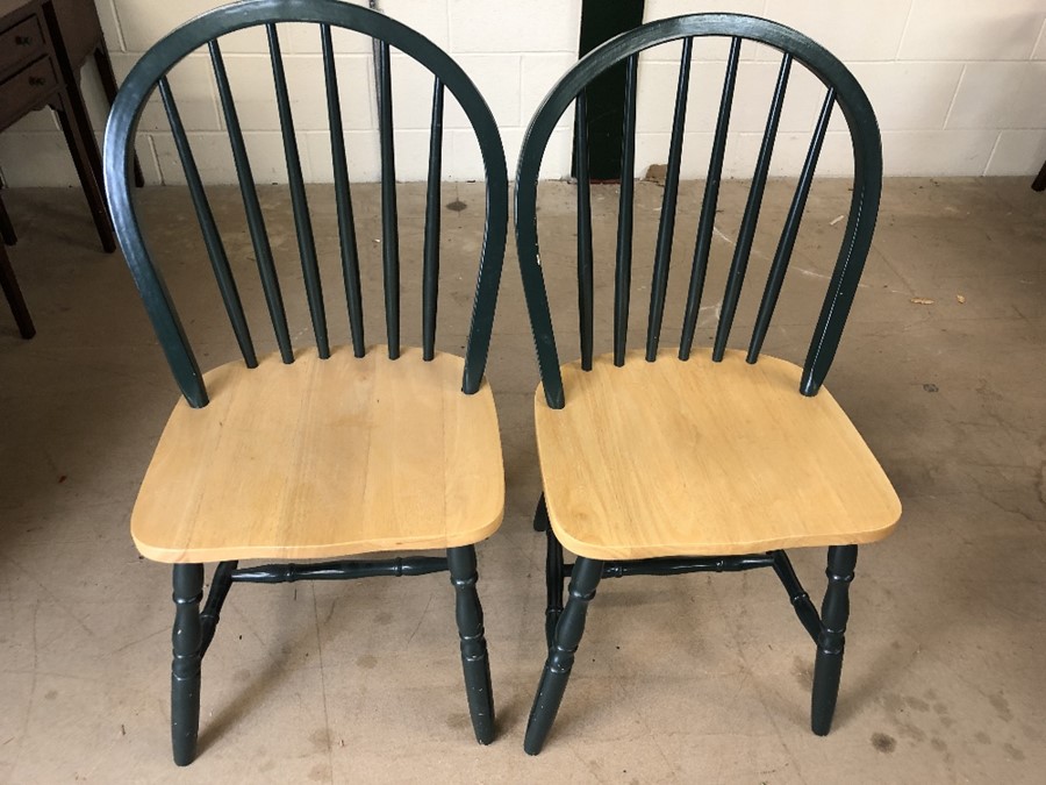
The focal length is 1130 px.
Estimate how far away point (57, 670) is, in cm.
172.7
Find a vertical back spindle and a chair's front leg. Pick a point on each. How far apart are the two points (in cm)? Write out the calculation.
Vertical back spindle: at (298, 198), depth ≈ 148.5 cm
Chair's front leg: at (185, 662), depth ≈ 151.7 cm
Gap across the image ≈ 63.8 cm
Depth gap = 151.7 - 148.5 = 3.2 cm
Distance = √(gap across the image² + depth gap²) = √(63.8² + 3.2²) = 63.9 cm
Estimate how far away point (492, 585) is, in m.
1.889
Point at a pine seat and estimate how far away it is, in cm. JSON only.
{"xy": [323, 462], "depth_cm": 144.7}
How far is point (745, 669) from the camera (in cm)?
176.4
